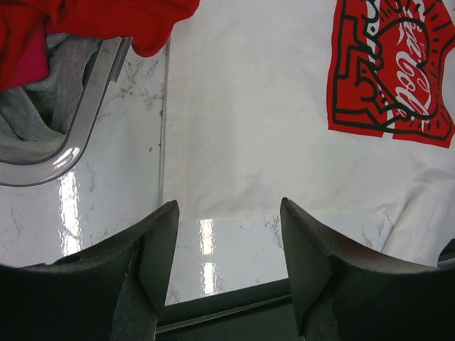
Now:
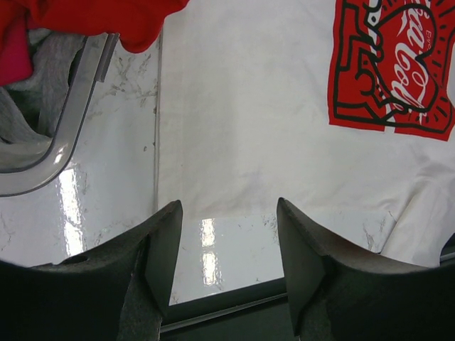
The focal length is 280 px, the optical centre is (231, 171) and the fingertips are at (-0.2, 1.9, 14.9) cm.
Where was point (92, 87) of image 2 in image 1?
[106, 85]
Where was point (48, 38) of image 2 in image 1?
[65, 42]
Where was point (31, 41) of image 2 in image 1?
[48, 45]
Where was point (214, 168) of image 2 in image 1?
[217, 169]
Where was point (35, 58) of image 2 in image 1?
[51, 61]
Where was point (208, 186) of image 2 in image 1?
[211, 187]
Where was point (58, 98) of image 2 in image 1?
[72, 97]
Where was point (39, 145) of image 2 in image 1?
[50, 144]
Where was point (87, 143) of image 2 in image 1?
[96, 143]
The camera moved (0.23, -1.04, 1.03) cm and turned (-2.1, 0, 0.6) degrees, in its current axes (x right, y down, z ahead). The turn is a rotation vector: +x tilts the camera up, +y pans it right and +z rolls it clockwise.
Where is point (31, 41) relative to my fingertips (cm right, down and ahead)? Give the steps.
In image 1: (48, 45)
Lens distortion: small
Corrected for the turn = (48, 45) rotated by (2.1, 0, -0.6) degrees = (43, 34)
Parallax in x = 43 - 31 = 12 px
Pixels from centre = 43 - 231 = -188 px
Depth = (focal length · move right - pixels from centre · move ahead) / parallax = (280 · 0.23 - (-188) · 1.03) / 12 = (64.4 - (-193.64)) / 12 = 258.04 / 12 = 21.5 cm
Right of the camera ≈ -15.6 cm
Down from the camera ≈ -10.2 cm
From the fingertips = (right, down, depth) - fingertips = (-15.6, -10.2, 21.5) - (-0.2, 1.9, 14.9) = (-15.4, -12.1, 6.6) cm
Between the fingers? no
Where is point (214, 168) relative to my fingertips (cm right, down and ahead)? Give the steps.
In image 1: (217, 169)
Lens distortion: small
Corrected for the turn = (217, 169) rotated by (2.1, 0, -0.6) degrees = (217, 159)
Parallax in y = 159 - 168 = -9 px, too small to triangulate
Estimated depth ≈ 32.0 cm
Right of the camera = (x - centre x) · depth / focal length = (214 - 231) · 32.0 / 280 = -1.9 cm
Down from the camera = (y - centre y) · depth / focal length = (168 - 171) · 32.0 / 280 = -0.3 cm
From the fingertips = (right, down, depth) - fingertips = (-1.9, -0.3, 32.0) - (-0.2, 1.9, 14.9) = (-1.7, -2.2, 17.1) cm
Between the fingers? no
